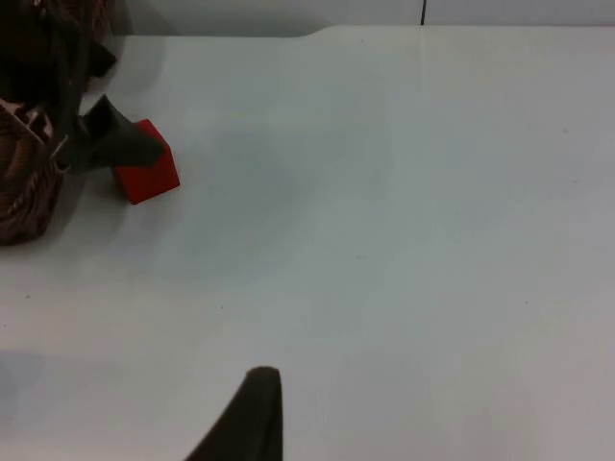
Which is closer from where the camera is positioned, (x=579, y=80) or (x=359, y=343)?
(x=359, y=343)

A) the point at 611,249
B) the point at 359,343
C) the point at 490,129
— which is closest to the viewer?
the point at 359,343

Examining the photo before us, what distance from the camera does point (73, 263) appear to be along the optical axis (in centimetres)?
50.5

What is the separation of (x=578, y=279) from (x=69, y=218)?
0.444 m

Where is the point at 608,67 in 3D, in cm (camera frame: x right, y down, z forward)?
(33.8, -20.1, 66.1)

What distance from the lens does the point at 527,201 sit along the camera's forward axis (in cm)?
53.4

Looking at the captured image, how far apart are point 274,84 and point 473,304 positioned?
0.347 meters

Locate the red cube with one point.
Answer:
(148, 173)

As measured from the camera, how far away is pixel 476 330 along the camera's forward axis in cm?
45.0

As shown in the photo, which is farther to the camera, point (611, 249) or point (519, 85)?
point (519, 85)

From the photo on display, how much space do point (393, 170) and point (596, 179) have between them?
0.186 metres

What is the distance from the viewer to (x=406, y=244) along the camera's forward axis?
507mm

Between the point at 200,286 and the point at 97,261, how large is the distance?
96 millimetres

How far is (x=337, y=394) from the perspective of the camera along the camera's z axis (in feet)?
1.376

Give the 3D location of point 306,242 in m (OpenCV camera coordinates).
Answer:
(0.000, -0.004, 0.512)

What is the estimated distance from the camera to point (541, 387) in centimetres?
41.8

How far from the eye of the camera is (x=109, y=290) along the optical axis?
1.595ft

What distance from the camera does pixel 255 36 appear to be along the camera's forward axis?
0.759 meters
